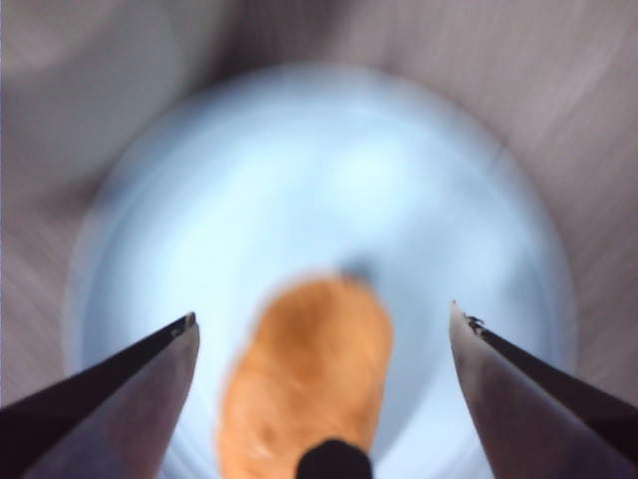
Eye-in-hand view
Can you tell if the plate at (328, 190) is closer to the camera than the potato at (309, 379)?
no

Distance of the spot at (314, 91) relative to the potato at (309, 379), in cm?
Approximately 11.7cm.

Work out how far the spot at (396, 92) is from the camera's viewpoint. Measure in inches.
Maybe 7.4in.

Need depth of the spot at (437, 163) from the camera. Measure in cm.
19.8cm.

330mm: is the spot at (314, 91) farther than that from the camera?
no

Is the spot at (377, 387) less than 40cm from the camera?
yes

